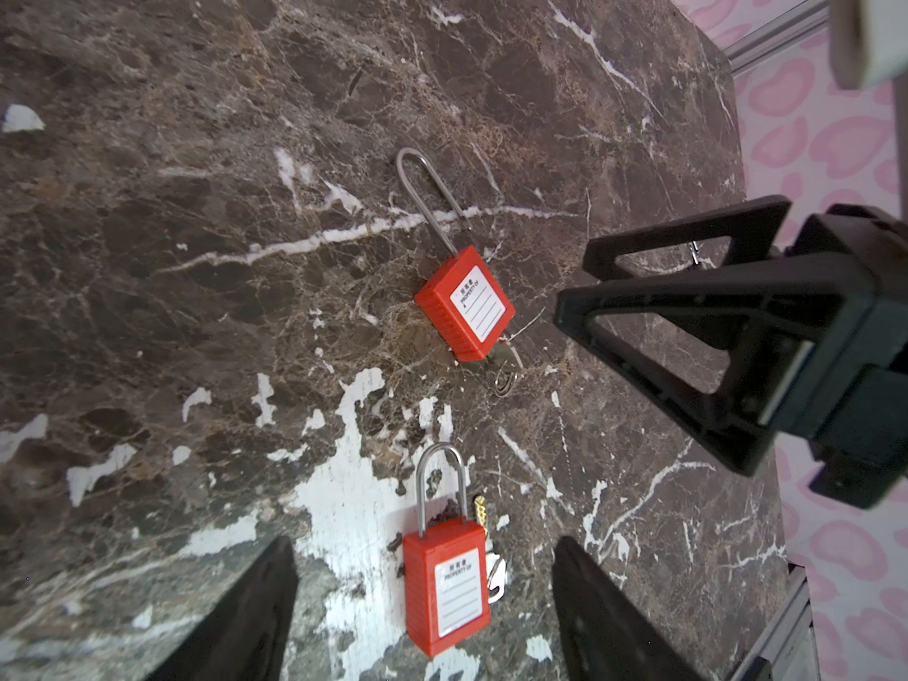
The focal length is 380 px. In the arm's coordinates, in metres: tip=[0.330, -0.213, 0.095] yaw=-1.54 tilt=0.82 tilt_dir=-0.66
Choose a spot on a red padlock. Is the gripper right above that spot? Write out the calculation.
Red padlock: at (448, 613)
Going straight down, the gripper lands at: (301, 490)
Gap right in the image ≈ 0.064 m
Gap up in the image ≈ -0.057 m
Image right, in the arm's axes = (cos(yaw), sin(yaw)) = (cos(-1.54), sin(-1.54)) = (0.031, -1.000)
Image up, in the arm's axes = (-sin(yaw), cos(yaw)) = (1.000, 0.031)
Move = gap right × image right + gap up × image up = 0.064 × (0.031, -1.000) + (-0.057) × (1.000, 0.031) = (-0.055, -0.066) m
Target = tip + move = (0.330, -0.213) + (-0.055, -0.066) = (0.275, -0.279) m
Distance to move = √((-0.055)² + (-0.066)²) = 0.086 m
Lined up (within 0.02 m)? 0.086 ≥ 0.02, so no
